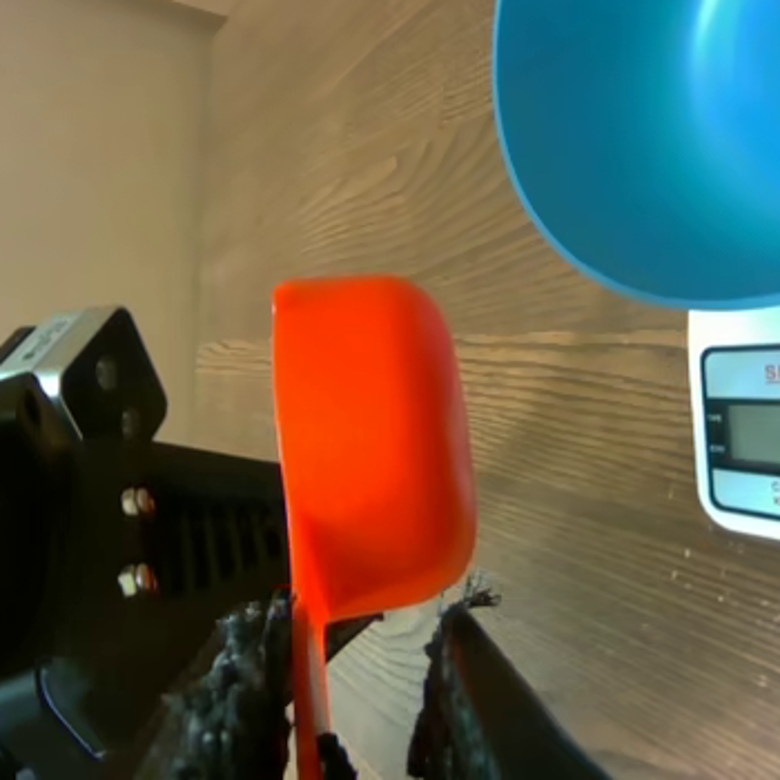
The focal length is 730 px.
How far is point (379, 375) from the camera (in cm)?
11.3
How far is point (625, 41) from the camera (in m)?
0.23
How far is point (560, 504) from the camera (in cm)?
33.2
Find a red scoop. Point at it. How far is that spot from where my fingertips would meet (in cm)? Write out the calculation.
Where the fingertips would meet: pixel (364, 641), depth ≈ 9.5 cm
Red scoop: pixel (373, 424), depth ≈ 11.1 cm
Ahead = object depth - fingertip depth = 11.1 - 9.5 = 1.6 cm
Right of the fingertips ≈ 0.1 cm
Down from the fingertips ≈ -2.7 cm
Straight-line distance = √(ahead² + right² + down²) = √(1.6² + 0.1² + (-2.7)²) = 3.1 cm
